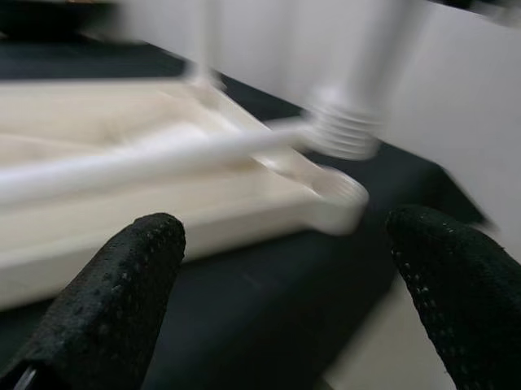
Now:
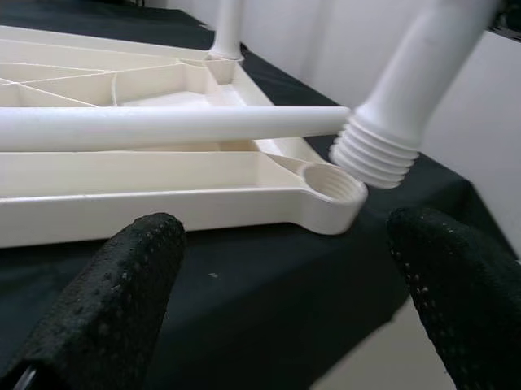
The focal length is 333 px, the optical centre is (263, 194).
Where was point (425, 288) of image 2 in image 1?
on the gripper
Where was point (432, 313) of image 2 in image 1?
on the gripper
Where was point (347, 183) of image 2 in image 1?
moved
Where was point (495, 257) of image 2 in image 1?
on the gripper
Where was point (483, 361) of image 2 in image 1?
on the gripper
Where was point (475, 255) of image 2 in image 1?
on the gripper
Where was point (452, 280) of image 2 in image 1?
on the gripper
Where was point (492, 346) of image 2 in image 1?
on the gripper
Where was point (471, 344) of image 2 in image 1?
on the gripper
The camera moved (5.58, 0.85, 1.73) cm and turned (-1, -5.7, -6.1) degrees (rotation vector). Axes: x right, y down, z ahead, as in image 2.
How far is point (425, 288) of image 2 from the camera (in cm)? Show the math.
Match in image 1: it moves with the camera, so can't triangulate
Depth ≈ 7.8 cm
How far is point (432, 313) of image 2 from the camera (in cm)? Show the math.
Match in image 1: it moves with the camera, so can't triangulate
Depth ≈ 7.5 cm
